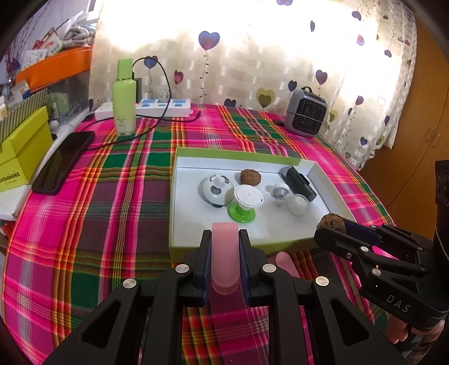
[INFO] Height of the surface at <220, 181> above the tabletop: 0.025 m
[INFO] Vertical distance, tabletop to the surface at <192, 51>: 0.162 m
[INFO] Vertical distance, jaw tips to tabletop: 0.047 m
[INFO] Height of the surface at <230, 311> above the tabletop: 0.000 m
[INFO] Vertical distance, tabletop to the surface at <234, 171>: 0.000 m
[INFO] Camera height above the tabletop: 0.162 m
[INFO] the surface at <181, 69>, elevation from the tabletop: 0.101 m
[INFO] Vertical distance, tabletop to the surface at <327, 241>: 0.065 m
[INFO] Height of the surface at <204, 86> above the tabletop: 0.049 m
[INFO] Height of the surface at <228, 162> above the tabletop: 0.016 m
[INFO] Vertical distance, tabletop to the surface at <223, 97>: 0.022 m
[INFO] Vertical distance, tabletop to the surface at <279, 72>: 0.150 m
